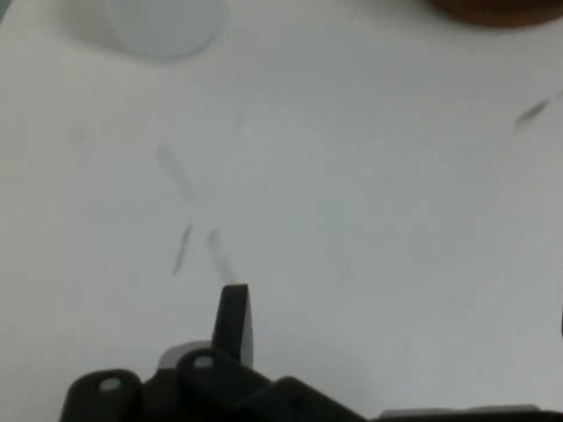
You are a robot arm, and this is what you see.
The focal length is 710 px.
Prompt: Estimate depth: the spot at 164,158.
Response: 17 in, roughly.

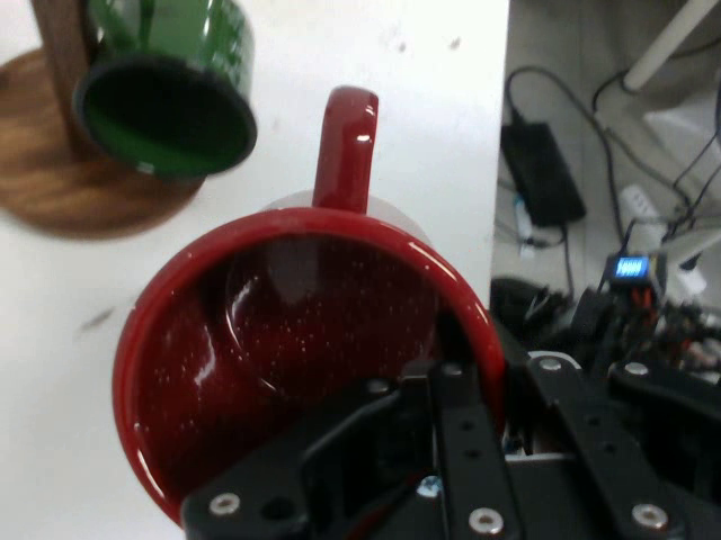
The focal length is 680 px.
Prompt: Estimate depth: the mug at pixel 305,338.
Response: 9 in, roughly.

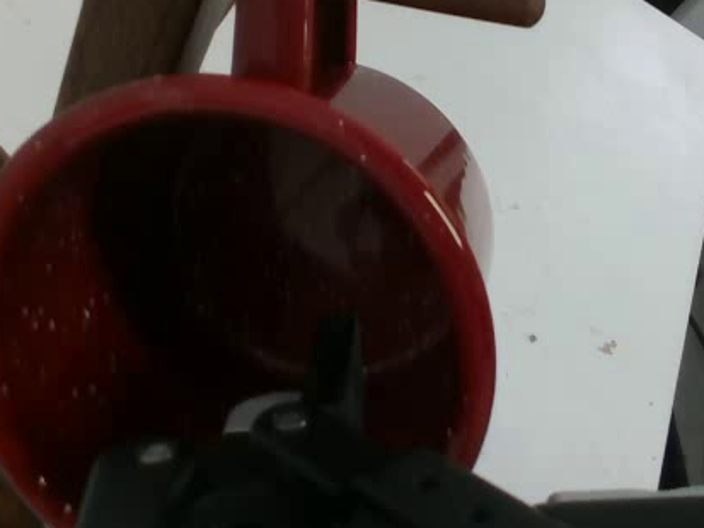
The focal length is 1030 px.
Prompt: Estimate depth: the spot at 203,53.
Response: 9 in, roughly.

